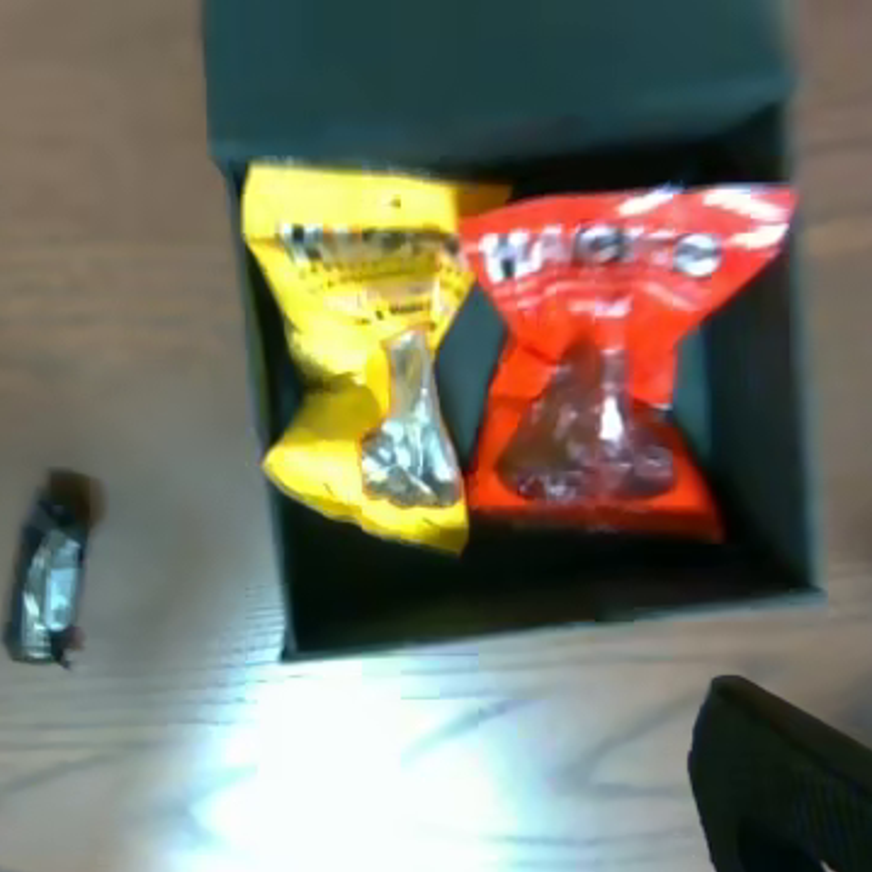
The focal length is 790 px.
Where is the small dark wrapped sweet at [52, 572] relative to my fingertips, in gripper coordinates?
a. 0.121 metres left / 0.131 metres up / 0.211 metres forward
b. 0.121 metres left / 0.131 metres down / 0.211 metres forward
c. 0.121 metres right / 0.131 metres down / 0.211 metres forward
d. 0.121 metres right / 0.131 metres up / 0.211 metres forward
b
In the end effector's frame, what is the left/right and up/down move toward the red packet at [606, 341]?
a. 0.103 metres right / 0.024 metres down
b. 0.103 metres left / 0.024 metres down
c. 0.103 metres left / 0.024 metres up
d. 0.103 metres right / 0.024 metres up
a
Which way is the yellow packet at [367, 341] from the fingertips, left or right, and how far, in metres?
0.014 metres right
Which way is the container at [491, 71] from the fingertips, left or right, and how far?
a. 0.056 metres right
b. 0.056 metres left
a
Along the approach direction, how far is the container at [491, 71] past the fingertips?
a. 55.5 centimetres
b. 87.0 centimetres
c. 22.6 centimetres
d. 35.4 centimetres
c
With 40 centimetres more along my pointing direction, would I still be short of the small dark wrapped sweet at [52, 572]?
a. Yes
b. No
b
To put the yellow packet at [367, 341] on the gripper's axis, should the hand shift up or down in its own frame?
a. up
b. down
b
